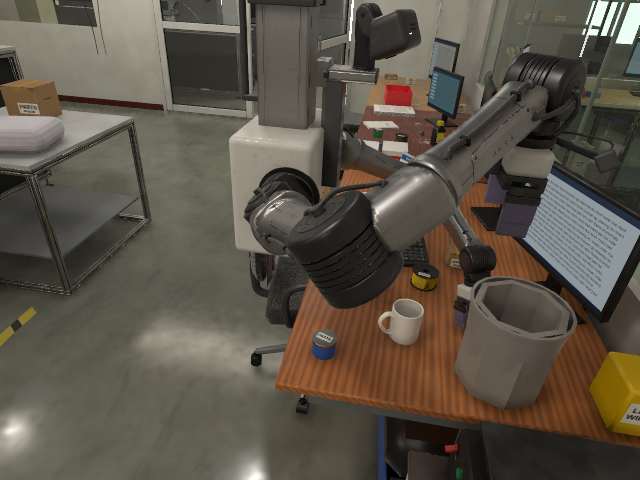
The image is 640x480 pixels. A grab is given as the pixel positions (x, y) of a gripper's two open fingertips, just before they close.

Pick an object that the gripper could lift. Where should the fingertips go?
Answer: [[307, 345], [339, 347]]

